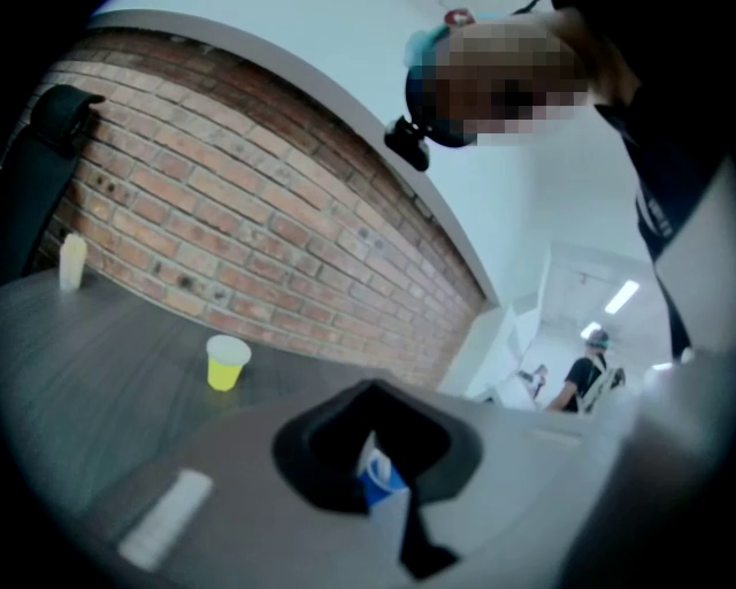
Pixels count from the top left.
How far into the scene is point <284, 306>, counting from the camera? About 45.2 cm.
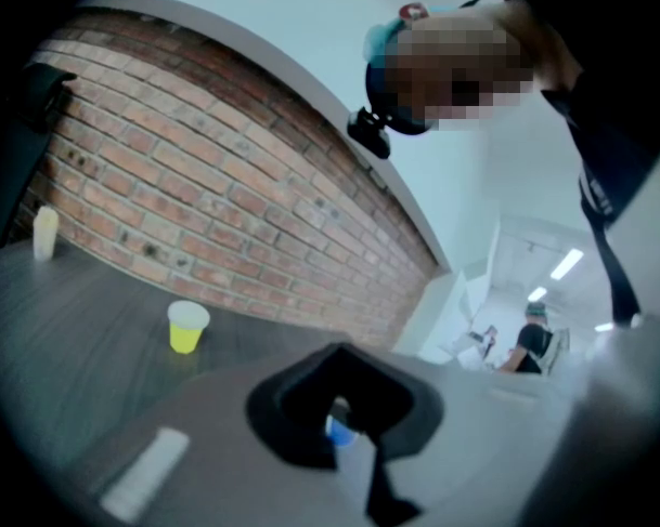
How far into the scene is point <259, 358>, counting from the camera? About 34.1 cm.
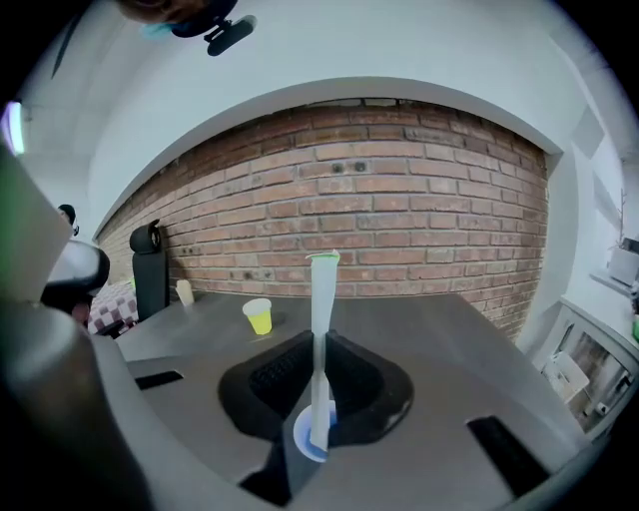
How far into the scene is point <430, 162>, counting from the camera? About 37.0 cm.
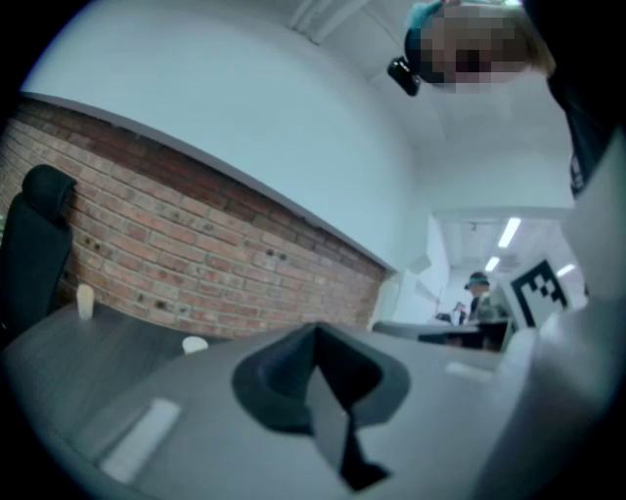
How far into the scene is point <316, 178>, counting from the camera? About 62.7 cm.
